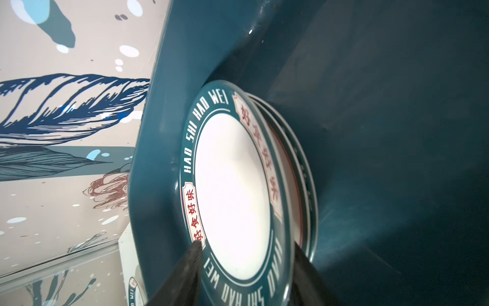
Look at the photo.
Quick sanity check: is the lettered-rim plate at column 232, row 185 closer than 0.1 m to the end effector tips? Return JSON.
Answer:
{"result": true}
